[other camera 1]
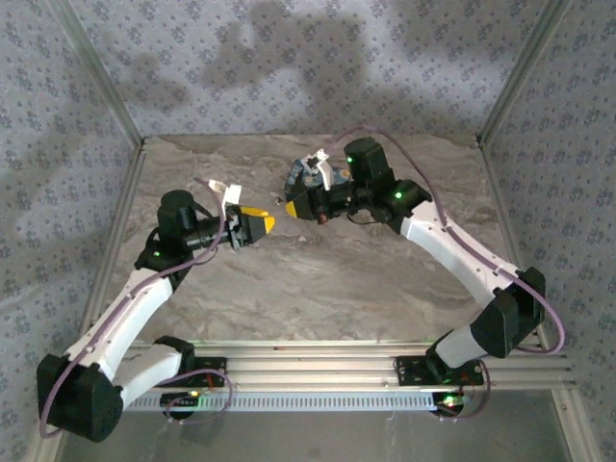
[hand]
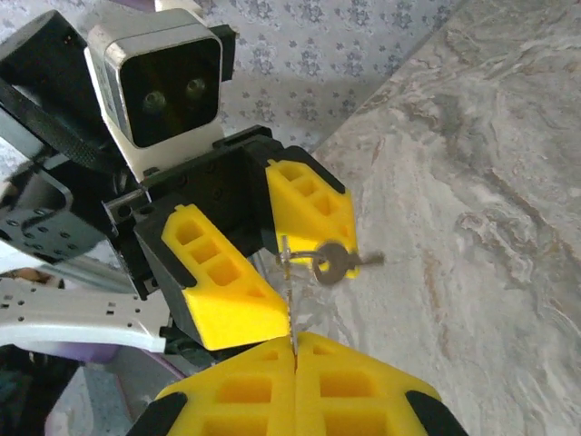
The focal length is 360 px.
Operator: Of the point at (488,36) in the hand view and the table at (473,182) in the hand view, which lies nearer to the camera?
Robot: the table at (473,182) in the hand view
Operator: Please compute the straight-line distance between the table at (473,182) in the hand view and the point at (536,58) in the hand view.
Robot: ~18.2 cm
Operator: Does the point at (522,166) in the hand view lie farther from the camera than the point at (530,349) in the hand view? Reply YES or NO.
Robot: YES
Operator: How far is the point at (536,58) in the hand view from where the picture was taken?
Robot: ~43.9 cm
